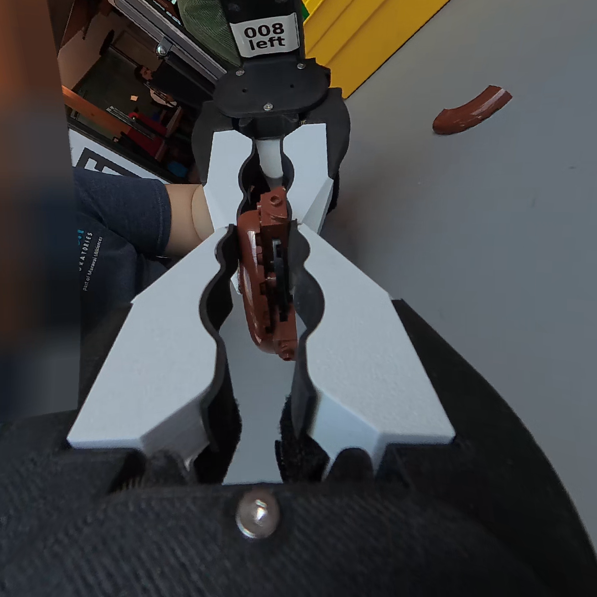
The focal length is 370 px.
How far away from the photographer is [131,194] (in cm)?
44.9

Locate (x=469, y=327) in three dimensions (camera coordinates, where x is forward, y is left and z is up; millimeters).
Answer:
(210, -90, -13)

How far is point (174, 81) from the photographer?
121.1cm

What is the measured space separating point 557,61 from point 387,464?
0.927 ft

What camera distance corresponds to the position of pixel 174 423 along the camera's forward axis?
0.221ft

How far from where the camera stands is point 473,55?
0.964ft

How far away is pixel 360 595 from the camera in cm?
4.8

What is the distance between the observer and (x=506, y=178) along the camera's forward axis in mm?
227

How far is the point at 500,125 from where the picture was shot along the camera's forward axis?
24.6 cm

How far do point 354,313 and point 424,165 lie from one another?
238 millimetres

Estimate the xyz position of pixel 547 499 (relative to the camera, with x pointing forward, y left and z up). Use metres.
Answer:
(0.063, -0.036, -0.029)

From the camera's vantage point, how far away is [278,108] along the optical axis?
0.678 feet

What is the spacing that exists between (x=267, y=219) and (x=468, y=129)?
0.697 feet

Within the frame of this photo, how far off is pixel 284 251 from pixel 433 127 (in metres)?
0.218

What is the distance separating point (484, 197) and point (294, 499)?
0.231m

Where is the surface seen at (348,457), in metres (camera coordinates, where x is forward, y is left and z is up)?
(0.064, -0.007, -0.025)

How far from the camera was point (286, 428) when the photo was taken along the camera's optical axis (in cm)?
27.9

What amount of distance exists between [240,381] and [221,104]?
25.4 centimetres
